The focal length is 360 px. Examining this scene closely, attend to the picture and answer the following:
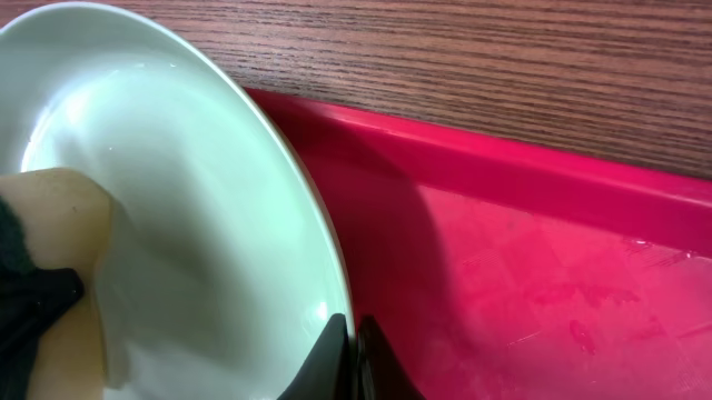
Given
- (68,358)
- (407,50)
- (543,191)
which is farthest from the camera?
(68,358)

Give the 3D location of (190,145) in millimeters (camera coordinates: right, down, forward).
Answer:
(-50, -17, 112)

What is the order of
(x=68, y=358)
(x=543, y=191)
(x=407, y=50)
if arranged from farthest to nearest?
(x=68, y=358)
(x=407, y=50)
(x=543, y=191)

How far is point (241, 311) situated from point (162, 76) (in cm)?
7.8

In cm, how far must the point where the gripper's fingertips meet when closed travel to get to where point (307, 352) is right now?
2.1

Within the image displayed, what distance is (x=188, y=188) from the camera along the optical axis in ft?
0.381

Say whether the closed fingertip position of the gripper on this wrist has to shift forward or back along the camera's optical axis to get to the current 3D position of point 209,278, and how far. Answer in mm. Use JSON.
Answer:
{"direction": "forward", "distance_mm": 24}

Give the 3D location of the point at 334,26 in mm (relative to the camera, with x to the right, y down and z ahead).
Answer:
(-6, -56, 117)

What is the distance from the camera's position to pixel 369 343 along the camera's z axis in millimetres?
74

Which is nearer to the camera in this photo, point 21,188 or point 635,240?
point 635,240

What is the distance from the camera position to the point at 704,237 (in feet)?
0.263

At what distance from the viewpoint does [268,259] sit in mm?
108

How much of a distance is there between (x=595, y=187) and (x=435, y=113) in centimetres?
4.6

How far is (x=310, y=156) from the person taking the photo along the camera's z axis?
118 millimetres

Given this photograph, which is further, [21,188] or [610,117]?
[21,188]

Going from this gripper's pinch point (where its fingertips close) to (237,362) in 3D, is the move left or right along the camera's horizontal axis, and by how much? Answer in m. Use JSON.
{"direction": "left", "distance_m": 0.038}

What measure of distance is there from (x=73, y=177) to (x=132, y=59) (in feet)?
0.171

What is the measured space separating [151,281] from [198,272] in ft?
0.075

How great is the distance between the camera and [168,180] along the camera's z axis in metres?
0.119

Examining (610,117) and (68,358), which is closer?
(610,117)

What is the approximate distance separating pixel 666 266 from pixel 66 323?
18.8 cm

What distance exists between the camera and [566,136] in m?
0.096

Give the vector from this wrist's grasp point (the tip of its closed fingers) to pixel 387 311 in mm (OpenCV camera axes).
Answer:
(11, 0, 15)

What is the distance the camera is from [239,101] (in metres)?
0.100

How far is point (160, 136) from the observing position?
0.382ft

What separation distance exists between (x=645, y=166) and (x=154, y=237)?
15.0 cm

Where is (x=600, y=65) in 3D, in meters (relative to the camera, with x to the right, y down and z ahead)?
(0.064, -0.035, 0.093)
